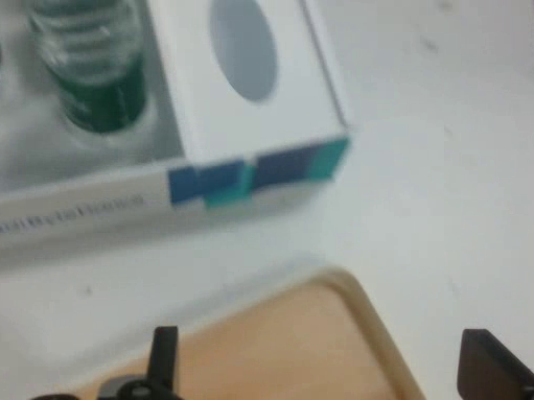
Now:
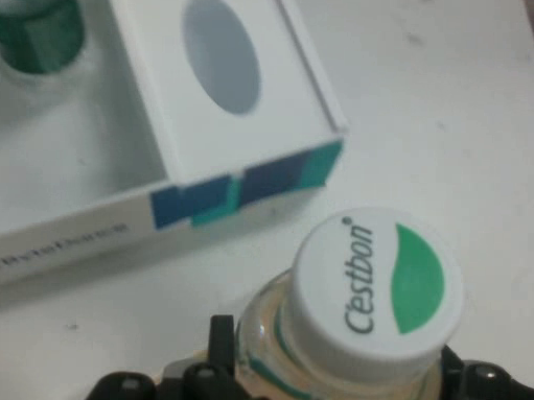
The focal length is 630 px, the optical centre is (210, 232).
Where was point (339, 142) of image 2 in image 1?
[347, 137]
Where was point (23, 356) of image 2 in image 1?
[39, 310]
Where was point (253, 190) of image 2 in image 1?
[264, 175]
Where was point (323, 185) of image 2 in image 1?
[330, 179]
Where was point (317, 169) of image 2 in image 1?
[324, 161]
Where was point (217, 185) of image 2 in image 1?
[231, 167]
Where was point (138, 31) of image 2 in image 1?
[170, 17]
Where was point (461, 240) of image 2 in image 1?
[456, 240]
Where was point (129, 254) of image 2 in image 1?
[143, 225]
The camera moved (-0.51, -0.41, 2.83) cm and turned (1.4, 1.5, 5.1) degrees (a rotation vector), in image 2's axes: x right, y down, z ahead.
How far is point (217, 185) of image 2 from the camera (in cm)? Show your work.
Match in image 1: (231, 167)
Lens distortion: small
Without the rotation = (231, 167) rotated by (-1.4, -1.5, -5.1) degrees = (209, 182)
Parallax in x = 209 - 217 = -8 px, too small to triangulate
Estimated depth ≈ 36.8 cm
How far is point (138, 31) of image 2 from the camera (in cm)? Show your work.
Match in image 1: (170, 17)
Lens distortion: small
Without the rotation = (170, 17) rotated by (-1.4, -1.5, -5.1) degrees = (136, 39)
Parallax in y = 39 - 31 = 8 px, too small to triangulate
Estimated depth ≈ 38.6 cm
